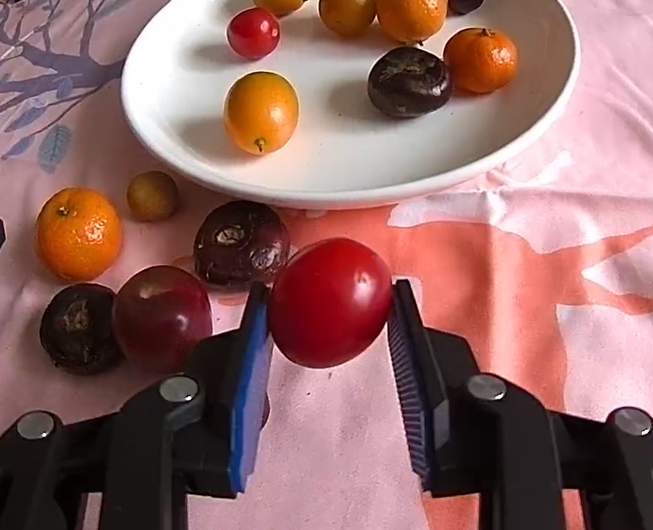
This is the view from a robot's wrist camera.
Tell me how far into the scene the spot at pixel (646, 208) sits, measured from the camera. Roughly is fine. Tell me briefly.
About 188 mm from the camera.
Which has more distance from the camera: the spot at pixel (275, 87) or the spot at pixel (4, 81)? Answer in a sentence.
The spot at pixel (4, 81), it's more distant.
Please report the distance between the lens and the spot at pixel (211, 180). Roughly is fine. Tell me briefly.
Close to 189 mm.
